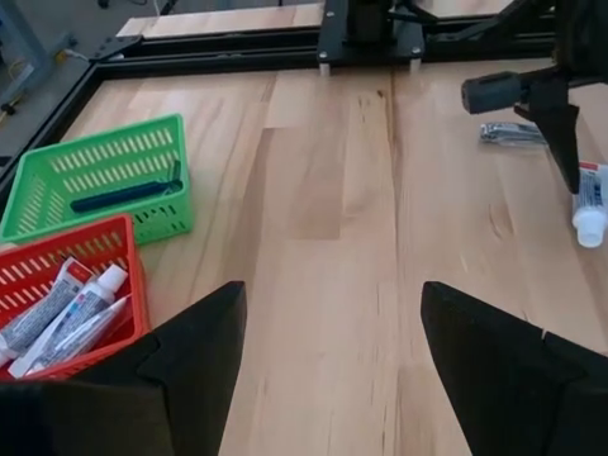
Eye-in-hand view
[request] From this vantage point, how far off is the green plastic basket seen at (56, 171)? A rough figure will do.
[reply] 391 mm
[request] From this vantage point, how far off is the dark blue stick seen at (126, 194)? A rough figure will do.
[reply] 397 mm
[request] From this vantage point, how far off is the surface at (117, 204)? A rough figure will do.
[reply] 399 mm
